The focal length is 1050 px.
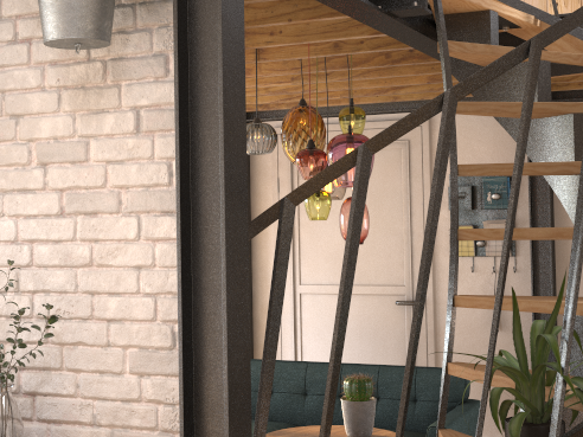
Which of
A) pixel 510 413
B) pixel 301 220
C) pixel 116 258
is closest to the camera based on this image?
pixel 116 258

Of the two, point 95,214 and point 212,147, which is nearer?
point 212,147

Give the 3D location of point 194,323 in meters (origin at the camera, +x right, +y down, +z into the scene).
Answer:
(-0.25, 0.27, 2.68)

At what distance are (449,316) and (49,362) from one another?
1.44 metres

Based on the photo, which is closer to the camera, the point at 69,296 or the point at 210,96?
the point at 210,96

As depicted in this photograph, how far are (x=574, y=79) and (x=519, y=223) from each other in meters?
1.33

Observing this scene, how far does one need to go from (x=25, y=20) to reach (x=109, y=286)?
0.80 metres

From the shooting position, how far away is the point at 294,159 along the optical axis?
5031 mm

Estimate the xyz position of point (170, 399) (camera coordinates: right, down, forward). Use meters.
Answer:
(-0.32, 0.47, 2.75)

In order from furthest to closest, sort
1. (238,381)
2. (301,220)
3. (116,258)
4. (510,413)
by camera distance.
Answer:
1. (301,220)
2. (510,413)
3. (116,258)
4. (238,381)

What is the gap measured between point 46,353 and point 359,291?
4.78 meters

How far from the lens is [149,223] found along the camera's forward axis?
2.78 m

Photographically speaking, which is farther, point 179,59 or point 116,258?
point 116,258

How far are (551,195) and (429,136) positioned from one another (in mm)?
938

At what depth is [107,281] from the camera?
2828 mm

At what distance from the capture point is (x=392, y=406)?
19.4 feet

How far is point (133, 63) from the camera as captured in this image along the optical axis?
2.79 meters

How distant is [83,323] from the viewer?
2860 millimetres

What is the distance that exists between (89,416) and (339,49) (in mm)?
2536

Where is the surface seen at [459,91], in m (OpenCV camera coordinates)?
(0.43, -0.32, 2.69)

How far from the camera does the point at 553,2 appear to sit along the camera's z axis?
4554 mm

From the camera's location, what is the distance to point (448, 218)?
7303mm

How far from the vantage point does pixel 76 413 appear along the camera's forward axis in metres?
2.87
